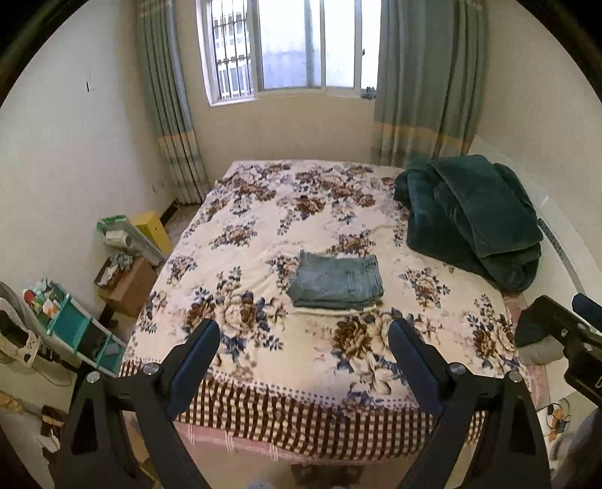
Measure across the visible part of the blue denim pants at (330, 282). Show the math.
Actual span: about 30.6 cm
Opposite edges: (289, 280), (382, 285)
Span in pixels = sqrt((382 - 289)^2 + (285 - 280)^2) = 93 px
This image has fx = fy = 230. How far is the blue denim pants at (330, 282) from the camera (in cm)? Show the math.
Depth = focal length * actual span / span in pixels = 230 * 30.6 / 93 = 75.7 cm
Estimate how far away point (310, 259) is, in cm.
83.9
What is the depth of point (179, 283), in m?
0.920
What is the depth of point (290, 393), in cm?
60.5
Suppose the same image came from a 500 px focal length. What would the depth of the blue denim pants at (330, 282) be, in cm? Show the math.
Depth = focal length * actual span / span in pixels = 500 * 30.6 / 93 = 164.5 cm
